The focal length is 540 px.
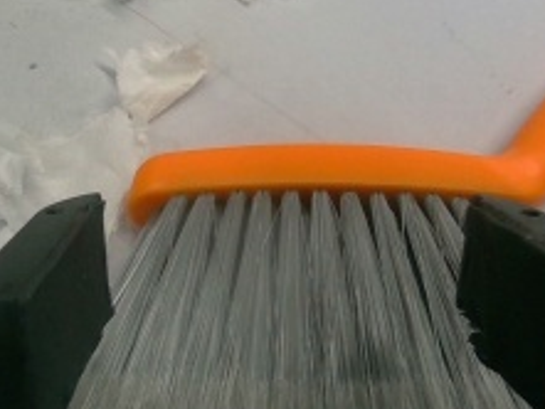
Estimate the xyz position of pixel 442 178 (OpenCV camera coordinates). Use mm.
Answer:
(48, -7, 157)

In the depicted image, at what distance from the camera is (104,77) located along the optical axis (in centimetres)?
18.7

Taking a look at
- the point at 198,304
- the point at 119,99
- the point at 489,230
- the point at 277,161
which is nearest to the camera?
the point at 489,230

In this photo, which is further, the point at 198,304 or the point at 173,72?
the point at 173,72

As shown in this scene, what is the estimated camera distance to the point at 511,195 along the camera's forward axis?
0.161 m

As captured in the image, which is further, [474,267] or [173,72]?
[173,72]

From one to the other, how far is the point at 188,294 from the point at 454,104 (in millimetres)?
124

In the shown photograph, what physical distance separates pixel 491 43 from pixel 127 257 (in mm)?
168

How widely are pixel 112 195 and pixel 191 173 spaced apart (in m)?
0.027

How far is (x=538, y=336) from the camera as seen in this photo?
8.0 centimetres

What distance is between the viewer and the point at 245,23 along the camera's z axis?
0.211 m

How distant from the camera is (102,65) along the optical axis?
191mm

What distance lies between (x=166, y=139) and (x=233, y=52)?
0.048 metres

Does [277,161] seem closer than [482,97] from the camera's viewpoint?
Yes

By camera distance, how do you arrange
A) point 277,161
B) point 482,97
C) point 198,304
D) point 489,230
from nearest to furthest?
point 489,230 < point 198,304 < point 277,161 < point 482,97

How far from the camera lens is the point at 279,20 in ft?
0.702

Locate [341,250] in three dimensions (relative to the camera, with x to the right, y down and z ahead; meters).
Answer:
(0.018, 0.012, 0.144)

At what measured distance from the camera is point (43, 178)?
0.524 feet

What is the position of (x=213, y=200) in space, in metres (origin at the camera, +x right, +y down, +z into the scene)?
(-0.017, -0.001, 0.150)

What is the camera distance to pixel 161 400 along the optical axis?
119 millimetres

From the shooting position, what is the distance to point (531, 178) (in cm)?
16.6

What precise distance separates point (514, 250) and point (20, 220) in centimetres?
12.9
